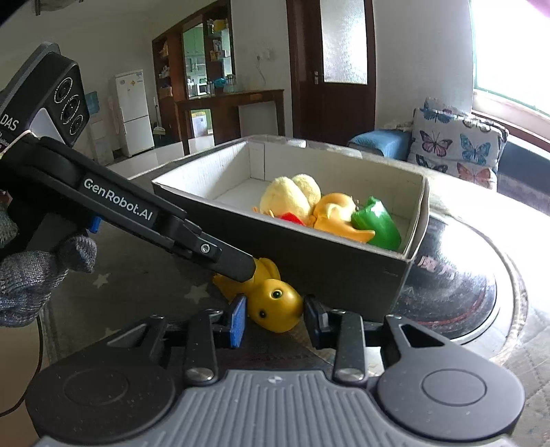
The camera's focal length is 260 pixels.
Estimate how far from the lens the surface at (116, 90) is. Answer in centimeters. 279.6
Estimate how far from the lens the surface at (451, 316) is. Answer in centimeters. 18.7
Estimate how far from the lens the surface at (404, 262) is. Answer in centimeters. 14.9
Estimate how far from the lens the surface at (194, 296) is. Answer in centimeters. 22.7
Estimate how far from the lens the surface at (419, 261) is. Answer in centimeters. 25.3
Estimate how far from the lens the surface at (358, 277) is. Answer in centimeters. 17.5
